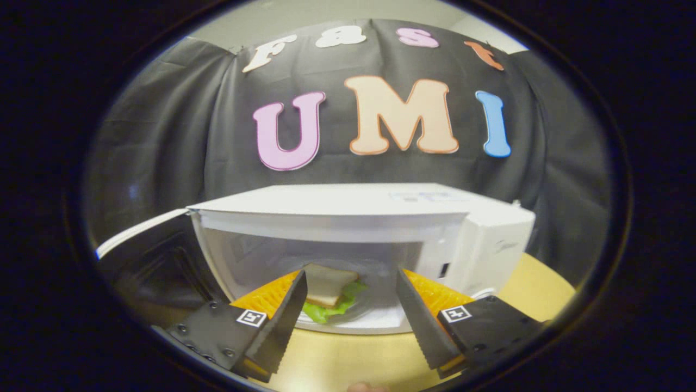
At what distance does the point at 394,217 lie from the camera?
0.466 ft

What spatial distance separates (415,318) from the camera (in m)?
0.081

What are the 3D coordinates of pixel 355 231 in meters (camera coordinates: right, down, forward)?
(0.006, 0.031, 0.150)

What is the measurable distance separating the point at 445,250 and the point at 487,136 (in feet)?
1.960

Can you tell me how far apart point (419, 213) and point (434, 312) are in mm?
93

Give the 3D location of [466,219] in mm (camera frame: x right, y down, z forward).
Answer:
(106, 20, 131)

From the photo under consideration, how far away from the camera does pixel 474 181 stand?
0.484 m

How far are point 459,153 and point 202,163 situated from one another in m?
1.005

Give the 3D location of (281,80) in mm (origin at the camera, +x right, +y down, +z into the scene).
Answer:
(-257, -518, 481)

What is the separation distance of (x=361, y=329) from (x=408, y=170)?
481mm

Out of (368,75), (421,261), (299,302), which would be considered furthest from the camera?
(368,75)

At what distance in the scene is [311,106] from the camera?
1.624 feet

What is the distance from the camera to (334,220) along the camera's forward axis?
0.149 m

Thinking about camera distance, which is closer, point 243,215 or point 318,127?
point 243,215

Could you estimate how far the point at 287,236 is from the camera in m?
0.156

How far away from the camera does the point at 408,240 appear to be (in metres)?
0.147

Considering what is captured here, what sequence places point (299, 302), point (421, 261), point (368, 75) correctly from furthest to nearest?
1. point (368, 75)
2. point (421, 261)
3. point (299, 302)

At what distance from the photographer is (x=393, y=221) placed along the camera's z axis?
0.144 m

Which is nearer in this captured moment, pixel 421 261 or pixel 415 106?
pixel 421 261

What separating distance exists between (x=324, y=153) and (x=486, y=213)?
48.5 centimetres

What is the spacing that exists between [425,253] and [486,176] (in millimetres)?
551

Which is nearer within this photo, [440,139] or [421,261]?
[421,261]

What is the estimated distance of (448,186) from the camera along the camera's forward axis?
499mm
